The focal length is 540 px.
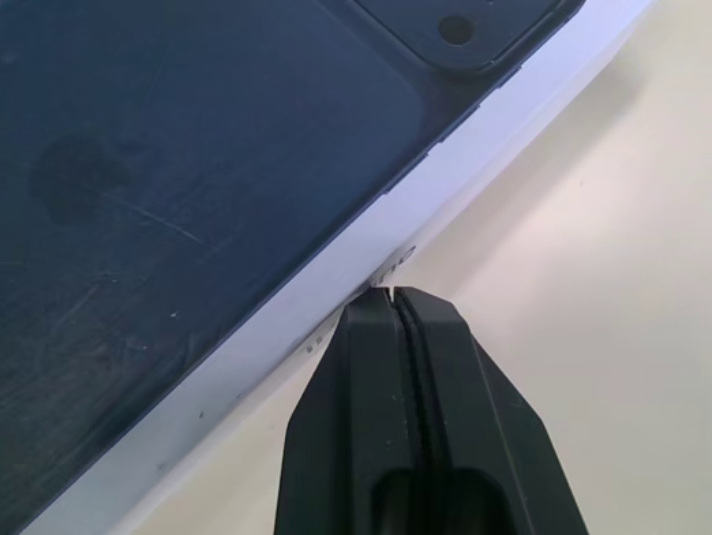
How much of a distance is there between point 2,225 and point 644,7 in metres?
0.122

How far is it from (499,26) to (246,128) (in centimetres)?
5.0

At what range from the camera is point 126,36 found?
94 mm

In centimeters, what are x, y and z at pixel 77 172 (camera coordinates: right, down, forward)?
(-4.7, -1.6, 8.9)

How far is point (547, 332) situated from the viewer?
0.449 feet

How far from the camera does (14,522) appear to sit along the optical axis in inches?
2.97

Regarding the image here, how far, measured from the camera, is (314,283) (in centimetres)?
8.8

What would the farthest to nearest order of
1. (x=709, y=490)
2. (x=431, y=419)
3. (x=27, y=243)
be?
(x=709, y=490) > (x=27, y=243) > (x=431, y=419)

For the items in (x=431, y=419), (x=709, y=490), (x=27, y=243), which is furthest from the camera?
(x=709, y=490)

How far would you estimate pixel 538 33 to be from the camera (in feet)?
0.326

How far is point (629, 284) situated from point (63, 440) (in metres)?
0.133

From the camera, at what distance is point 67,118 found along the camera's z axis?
90mm

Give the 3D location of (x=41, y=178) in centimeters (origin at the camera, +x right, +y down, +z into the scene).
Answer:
(-5.3, -1.5, 8.8)

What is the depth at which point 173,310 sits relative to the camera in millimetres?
85

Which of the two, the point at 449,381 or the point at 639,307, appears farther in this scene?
the point at 639,307

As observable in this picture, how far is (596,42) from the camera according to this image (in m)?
0.100

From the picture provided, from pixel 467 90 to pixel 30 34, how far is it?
79mm

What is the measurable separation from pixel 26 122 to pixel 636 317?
0.468ft

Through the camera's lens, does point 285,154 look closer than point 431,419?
No

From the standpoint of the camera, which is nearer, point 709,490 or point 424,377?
point 424,377

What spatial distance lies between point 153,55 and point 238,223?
0.114 feet

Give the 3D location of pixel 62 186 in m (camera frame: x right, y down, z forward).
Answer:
(-0.049, -0.014, 0.088)

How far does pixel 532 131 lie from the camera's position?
102mm
